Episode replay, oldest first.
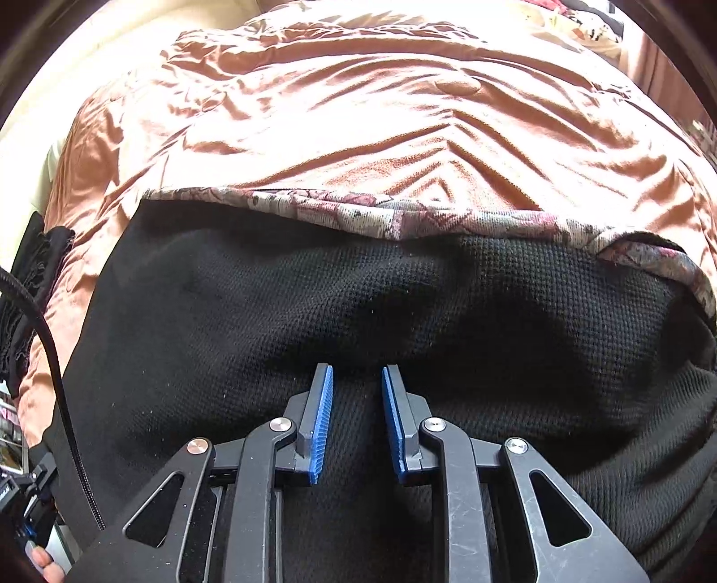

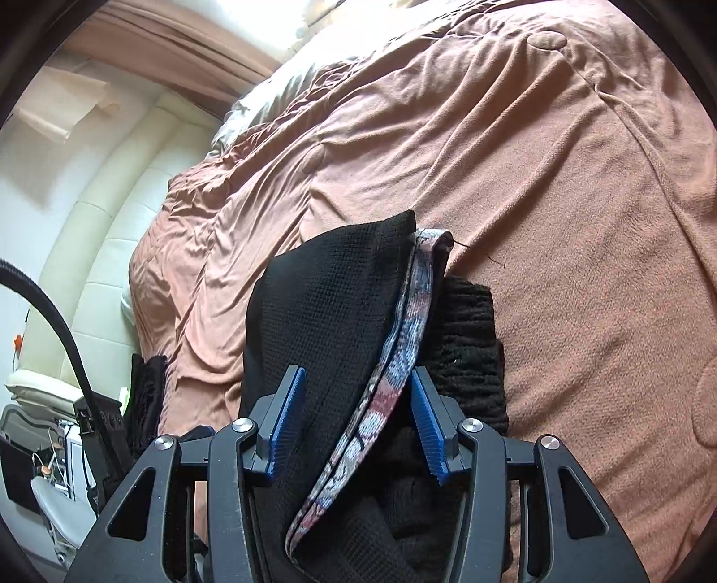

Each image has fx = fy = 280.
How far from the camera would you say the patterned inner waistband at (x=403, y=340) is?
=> 0.116 m.
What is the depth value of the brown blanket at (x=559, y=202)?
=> 0.130 m.
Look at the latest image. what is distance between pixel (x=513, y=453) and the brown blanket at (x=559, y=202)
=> 0.148 m.
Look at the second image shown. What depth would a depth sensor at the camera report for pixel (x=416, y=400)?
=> 0.102 m.
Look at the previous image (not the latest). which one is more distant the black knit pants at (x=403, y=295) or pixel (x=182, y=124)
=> Pixel (x=182, y=124).
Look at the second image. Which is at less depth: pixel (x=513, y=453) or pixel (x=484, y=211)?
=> Pixel (x=513, y=453).
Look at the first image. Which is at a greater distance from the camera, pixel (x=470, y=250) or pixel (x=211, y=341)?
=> Pixel (x=211, y=341).
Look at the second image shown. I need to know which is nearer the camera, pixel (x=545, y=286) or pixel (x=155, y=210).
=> Pixel (x=545, y=286).
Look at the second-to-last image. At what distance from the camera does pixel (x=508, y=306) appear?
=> 0.107 m.
